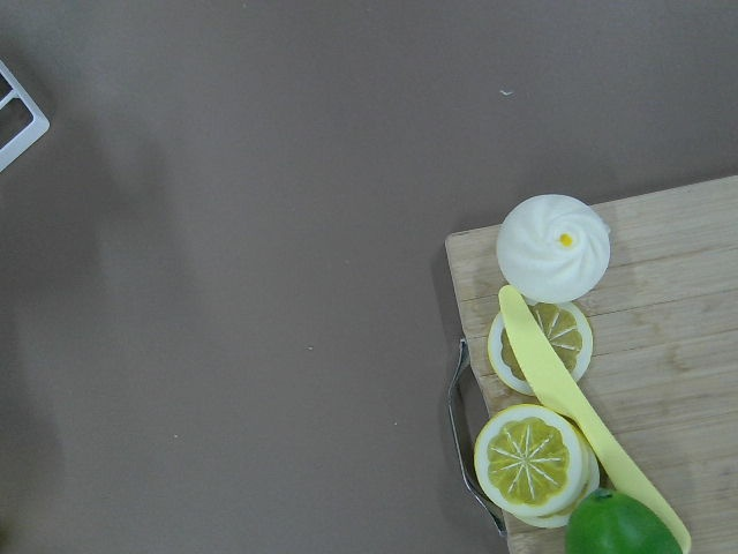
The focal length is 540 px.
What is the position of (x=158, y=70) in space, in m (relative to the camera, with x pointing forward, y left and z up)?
(0.355, 0.140, 0.139)

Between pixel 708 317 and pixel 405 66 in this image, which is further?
pixel 405 66

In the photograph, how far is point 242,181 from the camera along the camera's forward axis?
345 mm

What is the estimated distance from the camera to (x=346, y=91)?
0.345 metres

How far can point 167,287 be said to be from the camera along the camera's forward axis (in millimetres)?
344

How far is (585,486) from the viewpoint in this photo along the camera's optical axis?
291mm

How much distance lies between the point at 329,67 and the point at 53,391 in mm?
273

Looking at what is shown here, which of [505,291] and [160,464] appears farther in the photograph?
[160,464]

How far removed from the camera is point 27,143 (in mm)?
355

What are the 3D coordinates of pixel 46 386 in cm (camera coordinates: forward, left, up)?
(34.4, 20.7, -6.8)

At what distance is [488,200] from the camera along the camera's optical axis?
333 millimetres

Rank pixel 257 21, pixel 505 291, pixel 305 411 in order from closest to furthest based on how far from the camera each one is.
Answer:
pixel 505 291 → pixel 305 411 → pixel 257 21

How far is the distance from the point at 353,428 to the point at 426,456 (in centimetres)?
4.7

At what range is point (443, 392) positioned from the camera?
1.071 feet

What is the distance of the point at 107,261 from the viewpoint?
348 millimetres

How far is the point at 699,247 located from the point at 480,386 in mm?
150

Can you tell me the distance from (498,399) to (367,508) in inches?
4.07

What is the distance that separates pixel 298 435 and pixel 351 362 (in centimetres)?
5.5

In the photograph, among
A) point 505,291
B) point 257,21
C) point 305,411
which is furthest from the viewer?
point 257,21

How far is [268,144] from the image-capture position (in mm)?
346

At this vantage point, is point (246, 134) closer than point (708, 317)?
No

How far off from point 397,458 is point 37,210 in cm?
28.4

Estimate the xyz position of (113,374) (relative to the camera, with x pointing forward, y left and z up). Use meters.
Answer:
(0.341, 0.163, -0.060)
